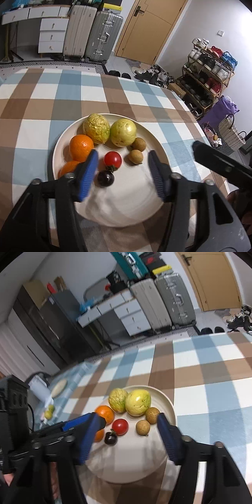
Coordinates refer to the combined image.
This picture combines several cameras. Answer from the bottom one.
1. How far does the camera sit from point (26,378) (inches)? Number only.
103.3
2. depth from camera for the tomato seen at (120,427)
Answer in inches. Number only.
8.4
3. how far away is point (189,471) from the camera in this shot
Answer in inches. Number only.
1.7
4. For point (130,444) and point (119,300), whose distance to the camera is larger?
point (119,300)
5. Is the separation between point (30,365) and the camera under 76 inches?
No
6. how far past point (222,406) is point (35,344), depth-wise
Answer in inches. Number only.
98.4
